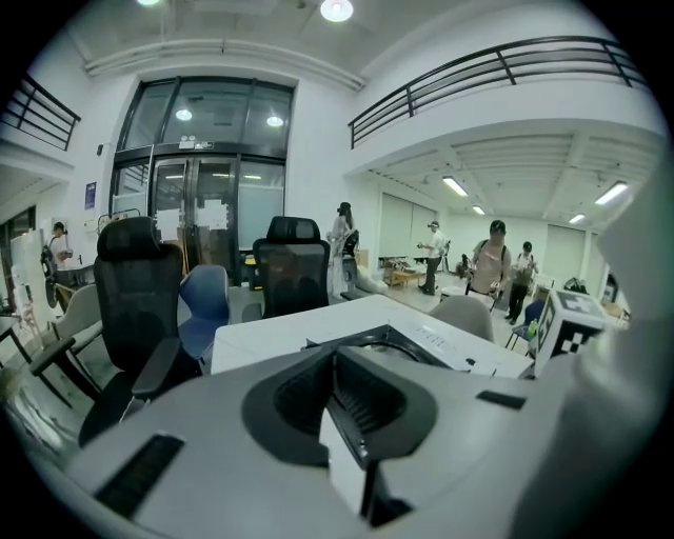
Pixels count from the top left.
**Say the depth of the surface at x=394, y=290. In m, please. Number only.**
3.66

**Out of the surface at x=317, y=233 and the surface at x=274, y=148, which is closer in?**
surface at x=317, y=233

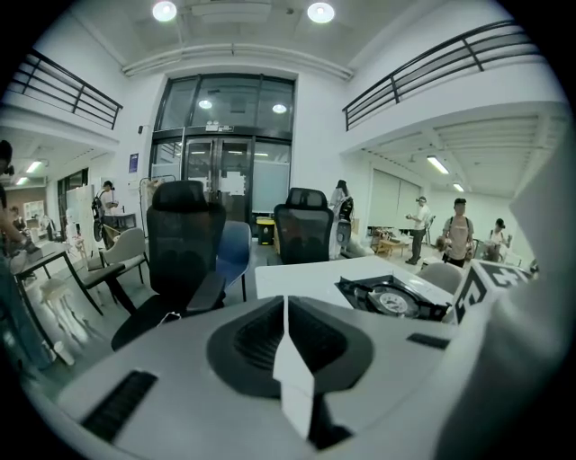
**Say the depth of the surface at x=390, y=190. In m, please. Number only.**
3.77

**Out of the surface at x=286, y=128 and the surface at x=175, y=217, which is closer in?**
surface at x=175, y=217

